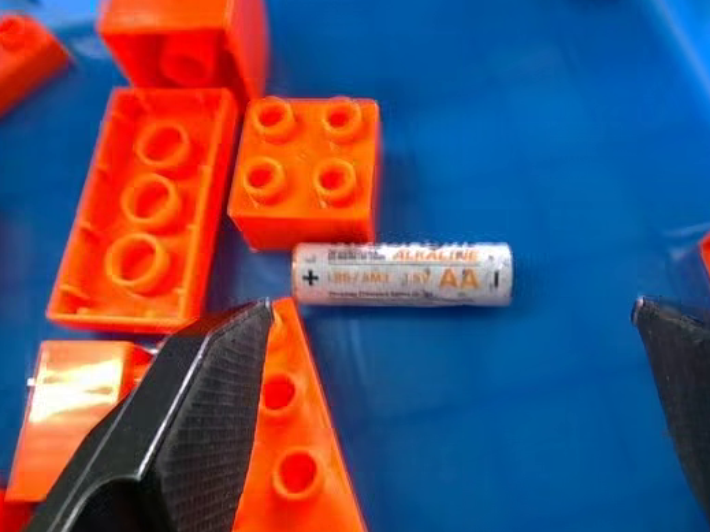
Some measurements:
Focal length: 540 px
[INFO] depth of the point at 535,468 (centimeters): 11
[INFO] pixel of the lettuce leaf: lettuce leaf not visible
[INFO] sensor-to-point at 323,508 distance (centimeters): 10
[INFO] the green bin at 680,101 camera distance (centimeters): not visible
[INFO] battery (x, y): 402,275
